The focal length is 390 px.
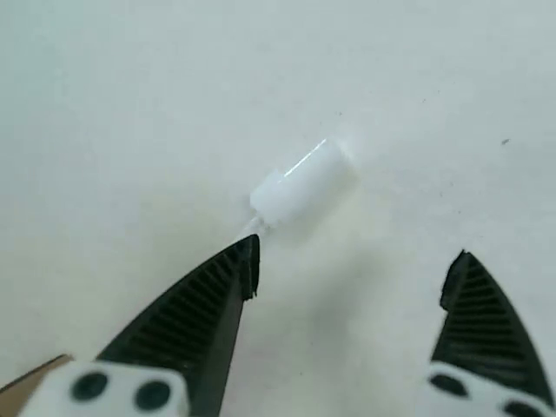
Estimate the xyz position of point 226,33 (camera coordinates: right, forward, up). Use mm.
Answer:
(-24, 198, 86)

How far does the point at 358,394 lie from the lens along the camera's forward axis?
20.2 cm

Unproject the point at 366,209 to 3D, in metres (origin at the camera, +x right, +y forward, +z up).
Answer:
(0.043, 0.183, -0.002)

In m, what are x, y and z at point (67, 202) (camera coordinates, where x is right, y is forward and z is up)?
(-0.124, 0.238, 0.001)

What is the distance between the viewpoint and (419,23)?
170 mm

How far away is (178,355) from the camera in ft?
0.29

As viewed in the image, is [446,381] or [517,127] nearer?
[446,381]

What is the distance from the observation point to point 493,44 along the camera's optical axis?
16.1 cm

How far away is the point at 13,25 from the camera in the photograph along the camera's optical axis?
237mm

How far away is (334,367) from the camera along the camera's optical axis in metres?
0.20

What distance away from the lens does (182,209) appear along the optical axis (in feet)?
0.70

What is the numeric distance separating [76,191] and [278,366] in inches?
6.08

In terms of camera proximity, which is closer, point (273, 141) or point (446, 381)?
point (446, 381)

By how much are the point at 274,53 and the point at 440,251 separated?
12.0 centimetres

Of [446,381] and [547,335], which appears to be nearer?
[446,381]

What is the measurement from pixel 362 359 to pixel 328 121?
0.392 ft

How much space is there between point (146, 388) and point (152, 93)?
0.566ft

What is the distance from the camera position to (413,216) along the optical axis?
0.18 meters

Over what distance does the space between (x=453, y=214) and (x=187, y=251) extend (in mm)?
135

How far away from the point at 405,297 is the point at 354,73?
0.346 ft

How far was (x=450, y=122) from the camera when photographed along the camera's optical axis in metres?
0.17
